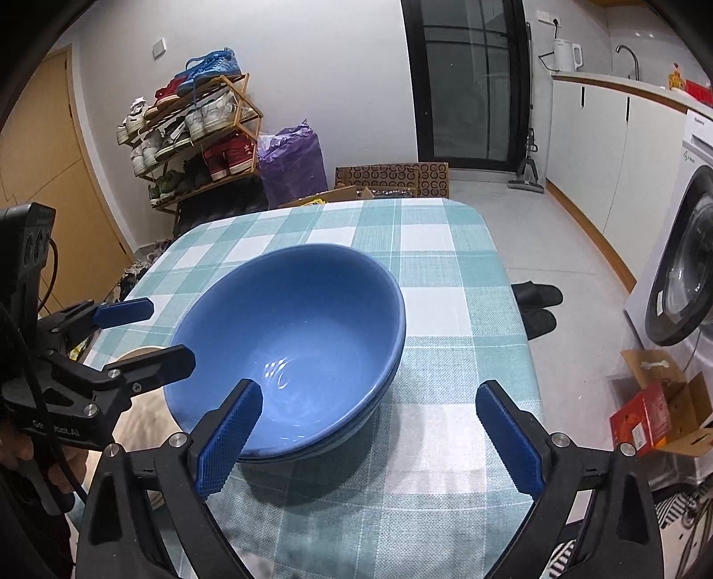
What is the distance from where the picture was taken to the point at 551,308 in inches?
31.84

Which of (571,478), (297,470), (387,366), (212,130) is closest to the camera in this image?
(571,478)

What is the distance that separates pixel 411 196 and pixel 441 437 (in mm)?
1030

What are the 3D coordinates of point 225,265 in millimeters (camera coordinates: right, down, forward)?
(-243, -72, 412)

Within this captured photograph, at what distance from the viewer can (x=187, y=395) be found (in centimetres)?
14.7

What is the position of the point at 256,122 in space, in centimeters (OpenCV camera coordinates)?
(-48.6, -79.9, 90.1)

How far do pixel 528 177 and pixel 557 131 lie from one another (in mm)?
419

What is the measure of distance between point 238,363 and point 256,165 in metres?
1.007

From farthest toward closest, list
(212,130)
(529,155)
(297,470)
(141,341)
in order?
1. (529,155)
2. (212,130)
3. (141,341)
4. (297,470)

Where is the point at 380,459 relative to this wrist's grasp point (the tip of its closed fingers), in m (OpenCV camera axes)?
(0.007, 0.080, 0.057)

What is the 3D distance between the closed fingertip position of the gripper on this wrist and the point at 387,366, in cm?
1.1

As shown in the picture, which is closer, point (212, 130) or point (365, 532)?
point (365, 532)

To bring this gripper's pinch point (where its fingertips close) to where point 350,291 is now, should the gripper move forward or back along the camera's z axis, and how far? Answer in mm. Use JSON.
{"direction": "forward", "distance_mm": 81}

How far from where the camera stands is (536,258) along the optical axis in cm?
101.1

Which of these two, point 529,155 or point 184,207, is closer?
point 184,207

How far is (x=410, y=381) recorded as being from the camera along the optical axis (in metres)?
0.233

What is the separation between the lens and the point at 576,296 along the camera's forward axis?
82.8 cm

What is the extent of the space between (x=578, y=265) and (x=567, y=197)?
24.99 inches

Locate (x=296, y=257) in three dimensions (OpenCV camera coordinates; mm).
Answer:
(-61, -42, 219)

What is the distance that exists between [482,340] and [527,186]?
1.763 metres

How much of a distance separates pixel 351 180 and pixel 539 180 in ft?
4.553

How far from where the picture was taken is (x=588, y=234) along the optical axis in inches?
42.64

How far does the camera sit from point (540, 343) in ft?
2.381

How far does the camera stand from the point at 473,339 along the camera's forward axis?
254 mm

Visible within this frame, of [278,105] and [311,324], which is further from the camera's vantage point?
[278,105]

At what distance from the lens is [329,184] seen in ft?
3.786

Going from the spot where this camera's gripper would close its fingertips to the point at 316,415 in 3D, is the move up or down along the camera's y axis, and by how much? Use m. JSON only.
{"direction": "down", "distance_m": 0.045}
